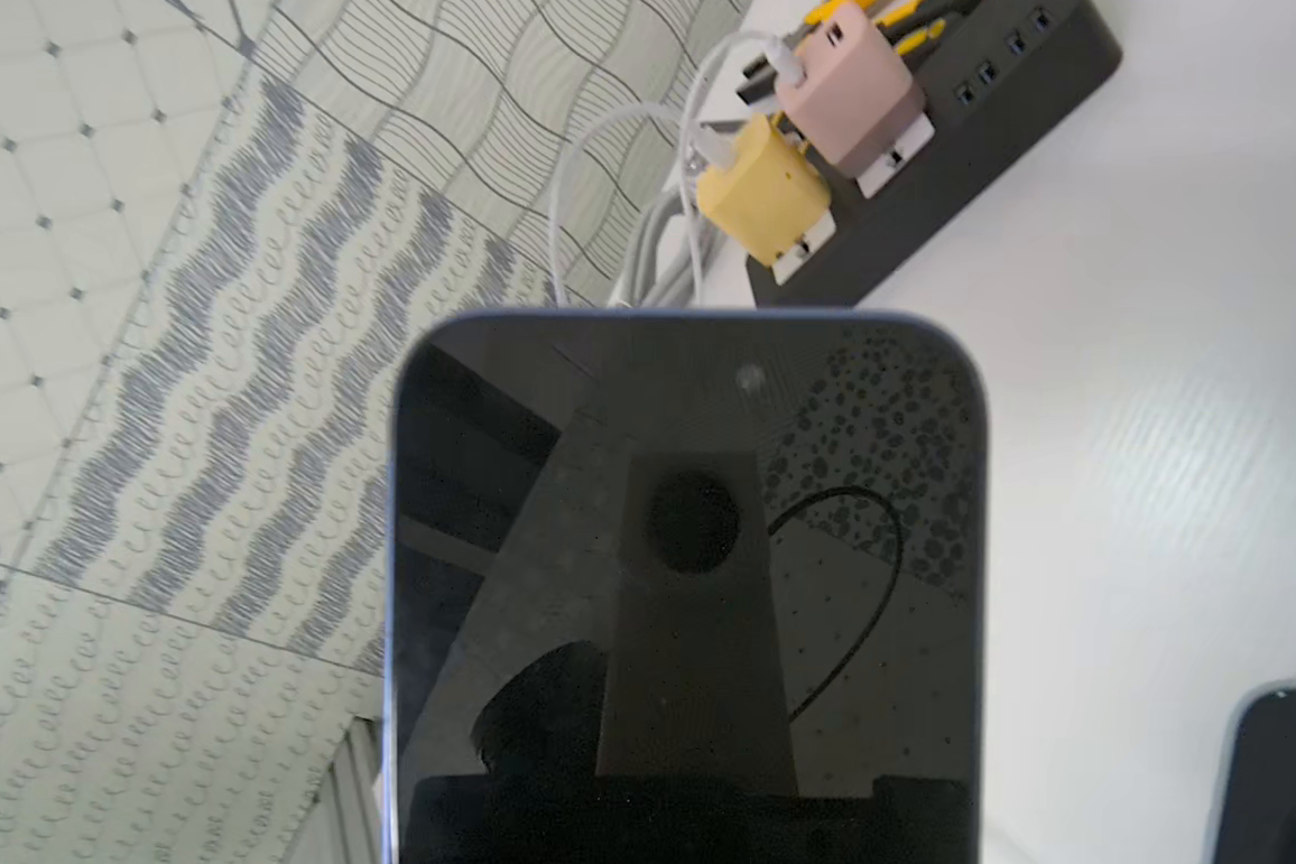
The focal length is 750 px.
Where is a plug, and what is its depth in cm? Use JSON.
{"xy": [855, 103], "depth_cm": 29.8}
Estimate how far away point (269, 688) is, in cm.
61.6
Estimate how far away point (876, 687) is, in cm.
9.0
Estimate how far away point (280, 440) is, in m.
0.566
